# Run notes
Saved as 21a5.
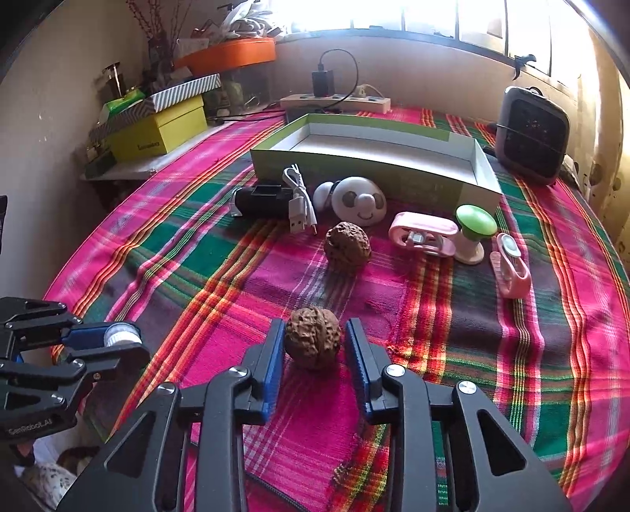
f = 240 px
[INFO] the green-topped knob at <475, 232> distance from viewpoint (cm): 13.1
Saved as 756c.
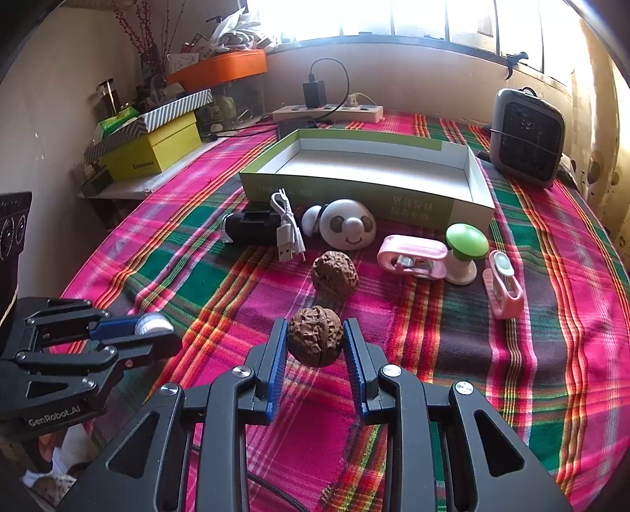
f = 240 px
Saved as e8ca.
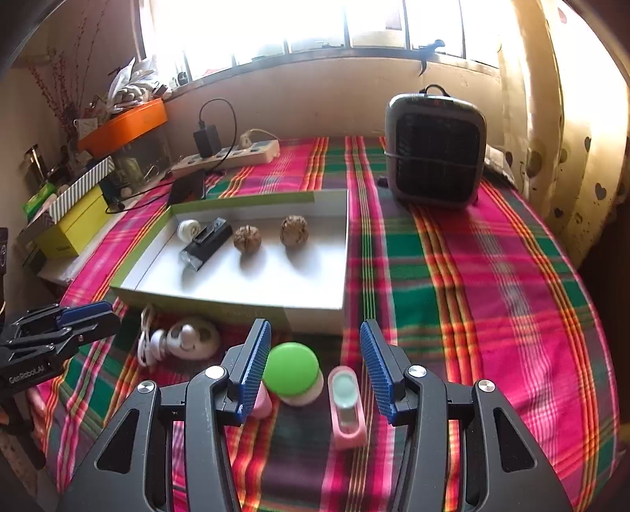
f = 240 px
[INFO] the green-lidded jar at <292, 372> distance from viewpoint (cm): 12.7
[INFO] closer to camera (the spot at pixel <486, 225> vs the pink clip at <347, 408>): pink clip at <347, 408>
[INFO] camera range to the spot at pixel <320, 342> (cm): 16.9
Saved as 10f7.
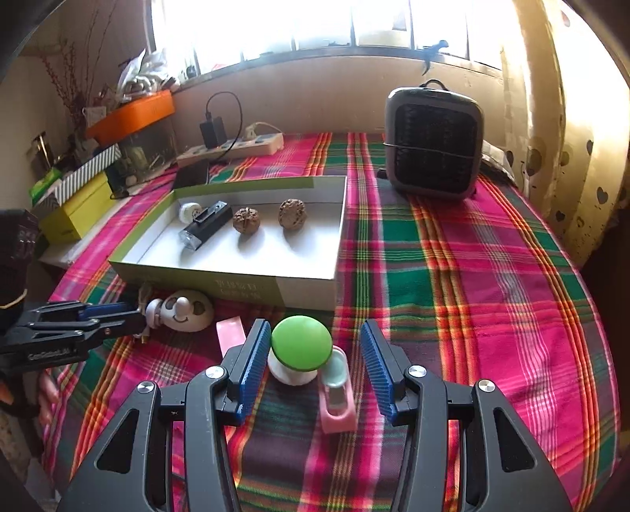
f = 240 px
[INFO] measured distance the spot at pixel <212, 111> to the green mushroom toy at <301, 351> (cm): 67.3
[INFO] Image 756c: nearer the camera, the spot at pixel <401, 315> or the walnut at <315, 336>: walnut at <315, 336>
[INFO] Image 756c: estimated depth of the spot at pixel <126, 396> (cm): 11.6
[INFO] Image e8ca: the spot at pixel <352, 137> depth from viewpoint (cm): 48.7
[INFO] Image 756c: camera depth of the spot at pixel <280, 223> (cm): 18.9
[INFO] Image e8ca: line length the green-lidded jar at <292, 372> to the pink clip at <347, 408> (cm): 3.7
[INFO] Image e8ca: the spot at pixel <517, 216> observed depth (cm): 24.1
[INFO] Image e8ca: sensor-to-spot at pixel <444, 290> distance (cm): 18.3
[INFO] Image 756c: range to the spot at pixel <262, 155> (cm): 25.6
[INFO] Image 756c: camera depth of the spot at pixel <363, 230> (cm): 17.7
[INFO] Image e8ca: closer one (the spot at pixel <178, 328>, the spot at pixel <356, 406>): spot at pixel <356, 406>
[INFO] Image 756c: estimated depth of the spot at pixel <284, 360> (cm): 10.7
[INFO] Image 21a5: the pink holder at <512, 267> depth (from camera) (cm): 11.9
